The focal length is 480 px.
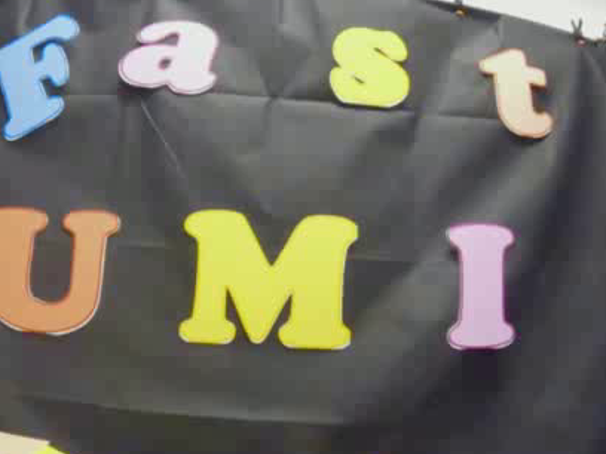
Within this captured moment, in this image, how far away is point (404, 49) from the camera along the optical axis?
1055 mm

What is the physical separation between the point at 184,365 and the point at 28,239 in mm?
448

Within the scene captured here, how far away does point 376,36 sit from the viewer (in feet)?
3.455

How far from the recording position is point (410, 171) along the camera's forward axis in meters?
0.991

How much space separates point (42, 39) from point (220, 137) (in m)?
0.571

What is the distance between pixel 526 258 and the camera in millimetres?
970

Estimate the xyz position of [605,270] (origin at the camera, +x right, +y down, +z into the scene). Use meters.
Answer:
(0.731, 0.091, 0.978)

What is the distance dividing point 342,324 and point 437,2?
3.208 ft

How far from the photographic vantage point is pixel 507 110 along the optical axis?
1.044 metres

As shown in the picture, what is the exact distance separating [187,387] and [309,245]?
399mm

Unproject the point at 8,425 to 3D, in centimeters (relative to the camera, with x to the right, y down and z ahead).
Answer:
(-62.9, 47.4, 79.8)

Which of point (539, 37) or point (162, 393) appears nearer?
point (162, 393)

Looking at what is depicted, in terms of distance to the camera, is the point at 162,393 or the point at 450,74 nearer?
the point at 162,393

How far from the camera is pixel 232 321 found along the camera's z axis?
898 millimetres

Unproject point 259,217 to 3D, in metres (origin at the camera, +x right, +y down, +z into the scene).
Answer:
(-0.085, -0.022, 0.936)

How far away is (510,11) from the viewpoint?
1.147m

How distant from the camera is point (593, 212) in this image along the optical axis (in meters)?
1.007

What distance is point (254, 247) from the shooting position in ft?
3.035

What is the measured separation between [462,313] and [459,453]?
0.350 metres

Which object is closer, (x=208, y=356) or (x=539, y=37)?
(x=208, y=356)

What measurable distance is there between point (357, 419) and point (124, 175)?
736 millimetres
